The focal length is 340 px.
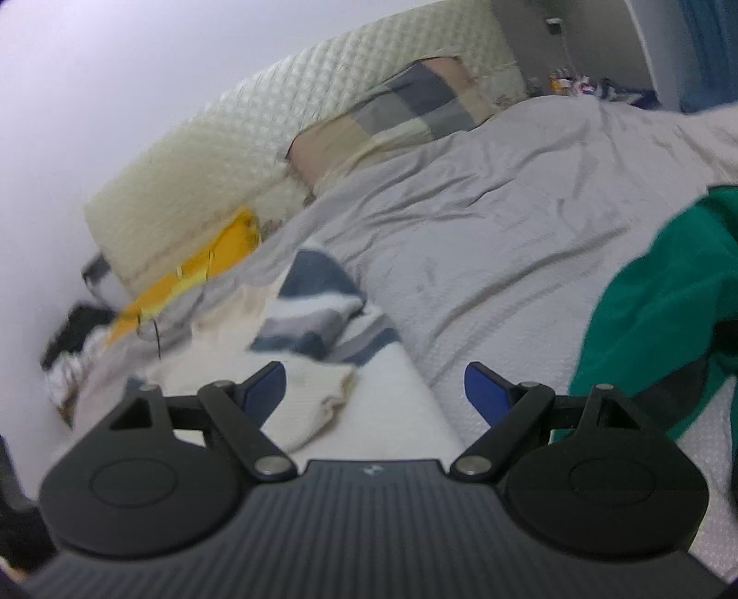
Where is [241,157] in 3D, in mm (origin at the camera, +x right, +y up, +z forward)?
(-450, 429, 1023)

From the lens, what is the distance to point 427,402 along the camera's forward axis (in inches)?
10.31

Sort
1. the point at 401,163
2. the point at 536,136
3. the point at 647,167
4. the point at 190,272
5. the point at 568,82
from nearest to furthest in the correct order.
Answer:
the point at 647,167
the point at 536,136
the point at 401,163
the point at 190,272
the point at 568,82

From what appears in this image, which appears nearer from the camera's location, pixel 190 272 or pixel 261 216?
pixel 190 272

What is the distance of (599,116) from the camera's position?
1.873 feet

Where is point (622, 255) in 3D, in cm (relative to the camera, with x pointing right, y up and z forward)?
(26.0, 3.2, 29.0)

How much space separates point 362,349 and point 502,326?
146 millimetres

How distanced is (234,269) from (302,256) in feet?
1.126

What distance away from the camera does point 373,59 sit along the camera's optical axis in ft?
3.187

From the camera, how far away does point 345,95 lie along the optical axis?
100.2 centimetres

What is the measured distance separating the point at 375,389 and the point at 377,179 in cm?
59.8

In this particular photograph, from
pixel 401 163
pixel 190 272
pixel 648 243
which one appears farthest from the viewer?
pixel 190 272

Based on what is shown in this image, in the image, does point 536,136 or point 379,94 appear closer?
point 536,136

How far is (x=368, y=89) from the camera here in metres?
1.000

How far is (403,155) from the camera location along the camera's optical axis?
821mm

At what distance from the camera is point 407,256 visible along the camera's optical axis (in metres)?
0.506

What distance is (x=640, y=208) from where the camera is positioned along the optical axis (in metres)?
0.328

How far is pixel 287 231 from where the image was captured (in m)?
0.780

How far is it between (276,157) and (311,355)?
0.890m

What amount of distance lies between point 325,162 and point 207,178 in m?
0.429

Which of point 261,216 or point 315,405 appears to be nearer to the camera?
point 315,405

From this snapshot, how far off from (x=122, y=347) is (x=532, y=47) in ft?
5.947

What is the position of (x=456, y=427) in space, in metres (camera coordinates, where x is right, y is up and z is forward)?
(0.062, -0.109, 0.242)
